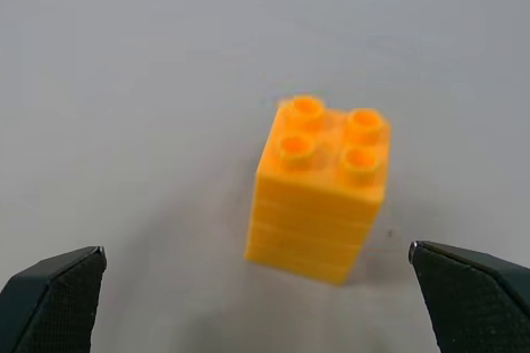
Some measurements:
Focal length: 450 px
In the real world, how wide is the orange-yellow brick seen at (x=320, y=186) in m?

~0.033 m

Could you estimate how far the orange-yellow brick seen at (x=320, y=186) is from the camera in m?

~0.114 m

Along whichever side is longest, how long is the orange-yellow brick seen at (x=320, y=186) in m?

~0.051 m

